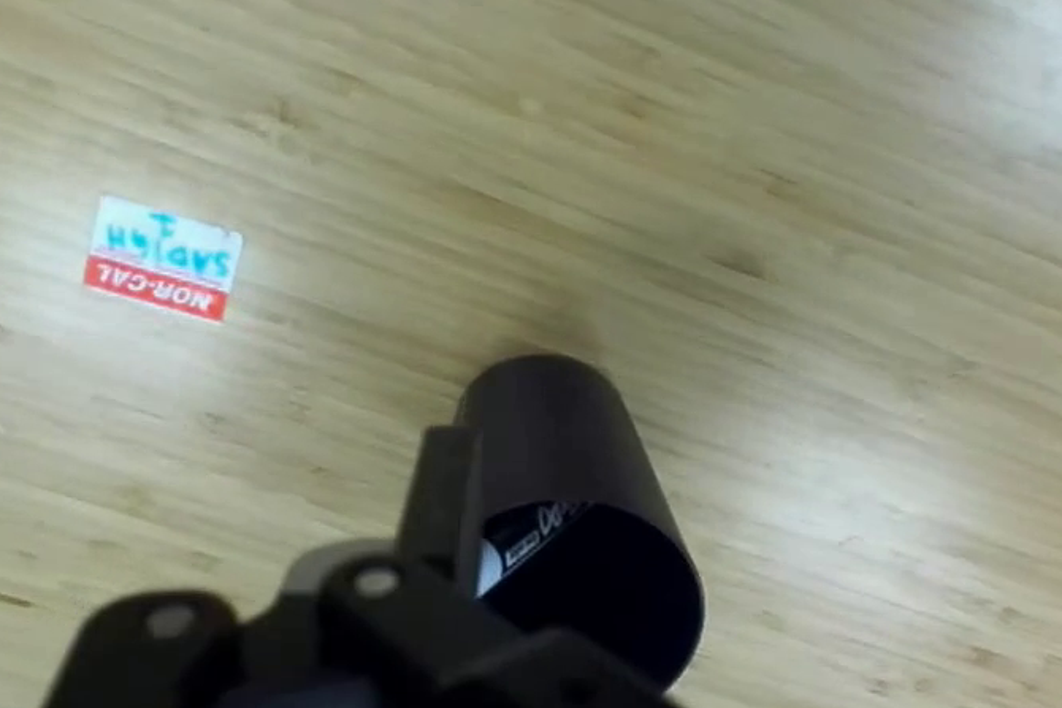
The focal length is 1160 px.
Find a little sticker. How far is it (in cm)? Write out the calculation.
Location: (165, 257)
Endpoints: (93, 240), (232, 278)
Span in the image = sqrt((232 - 93)^2 + (278 - 240)^2) = 144 px
Physical span ≈ 5.0 cm
Distance from the camera = focal length * physical span / span in the image = 1160 * 5.0 / 144 = 40.3 cm
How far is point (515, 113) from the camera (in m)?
0.41
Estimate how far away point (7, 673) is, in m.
0.49
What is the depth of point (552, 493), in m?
0.34
